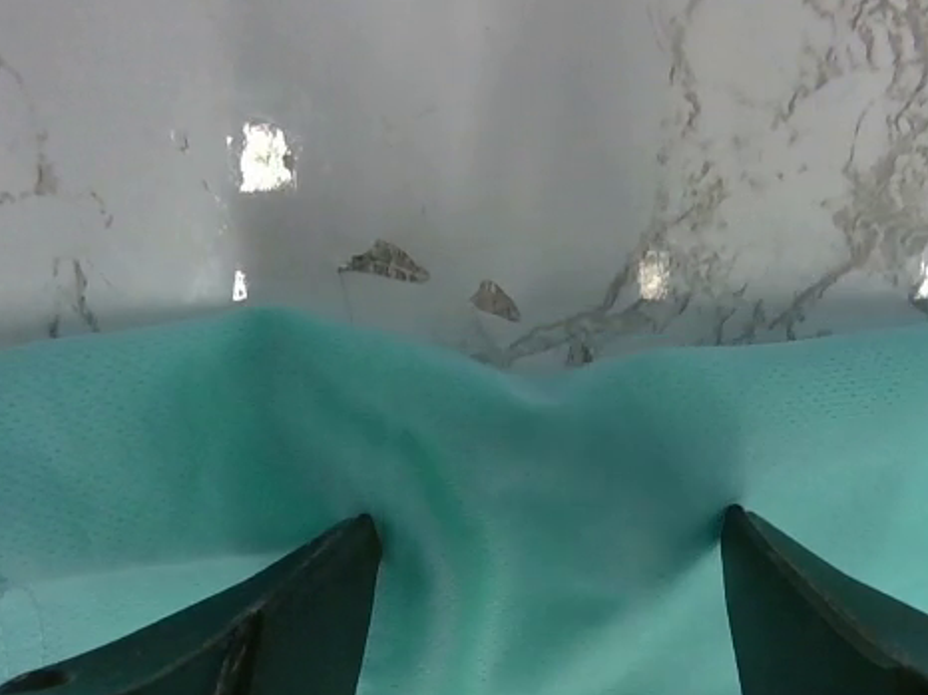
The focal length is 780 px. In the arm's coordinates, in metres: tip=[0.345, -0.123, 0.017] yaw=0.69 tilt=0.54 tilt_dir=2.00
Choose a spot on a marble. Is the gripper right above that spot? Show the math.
Marble: at (602, 156)
Where the gripper would land: (543, 534)
Offset right in the image ≈ 0.011 m
Offset up in the image ≈ 0.068 m
Image right, in the arm's axes = (cos(yaw), sin(yaw)) = (cos(0.69), sin(0.69)) = (0.771, 0.637)
Image up, in the arm's axes = (-sin(yaw), cos(yaw)) = (-0.637, 0.771)
Move = offset right · image right + offset up · image up = 0.011 · (0.771, 0.637) + 0.068 · (-0.637, 0.771) = (-0.035, 0.059) m
New position = tip + move = (0.345, -0.123) + (-0.035, 0.059) = (0.310, -0.064) m
Distance to move = √((-0.035)² + 0.059²) = 0.069 m
Lined up (within 0.02 m)? 0.069 ≥ 0.02, so no
